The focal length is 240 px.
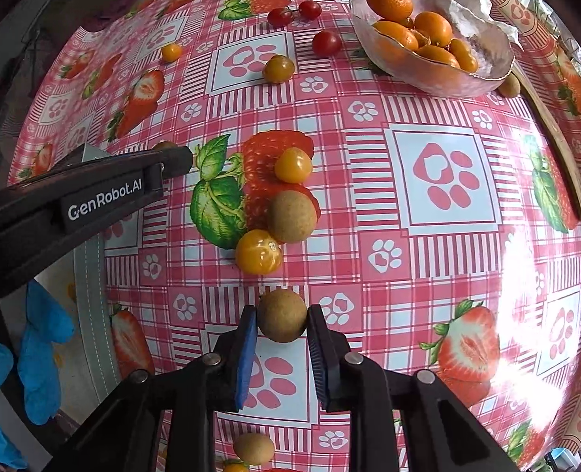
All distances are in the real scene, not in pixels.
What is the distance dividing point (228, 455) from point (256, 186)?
0.205 metres

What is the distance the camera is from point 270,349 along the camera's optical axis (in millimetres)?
135

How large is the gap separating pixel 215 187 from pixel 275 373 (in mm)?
125

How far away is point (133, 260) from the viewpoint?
6.38 inches

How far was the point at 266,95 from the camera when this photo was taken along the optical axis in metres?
0.157

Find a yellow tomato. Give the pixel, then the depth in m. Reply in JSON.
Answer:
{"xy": [259, 252], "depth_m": 0.121}

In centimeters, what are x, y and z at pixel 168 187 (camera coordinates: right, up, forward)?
(-9.0, 3.8, 16.3)

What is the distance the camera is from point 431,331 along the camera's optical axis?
118mm

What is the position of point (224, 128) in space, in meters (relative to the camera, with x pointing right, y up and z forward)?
(-0.047, 0.078, 0.159)

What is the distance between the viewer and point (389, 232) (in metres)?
0.130

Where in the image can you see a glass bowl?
(480, 77)

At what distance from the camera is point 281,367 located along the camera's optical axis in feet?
0.433

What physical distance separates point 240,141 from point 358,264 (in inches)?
4.35

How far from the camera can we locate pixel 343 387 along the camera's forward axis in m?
0.064

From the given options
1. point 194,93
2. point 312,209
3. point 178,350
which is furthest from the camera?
point 194,93

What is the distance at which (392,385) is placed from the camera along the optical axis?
0.205 ft

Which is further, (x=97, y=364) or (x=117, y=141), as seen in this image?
(x=117, y=141)

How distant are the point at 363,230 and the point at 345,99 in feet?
0.301

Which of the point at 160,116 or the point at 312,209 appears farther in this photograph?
the point at 160,116
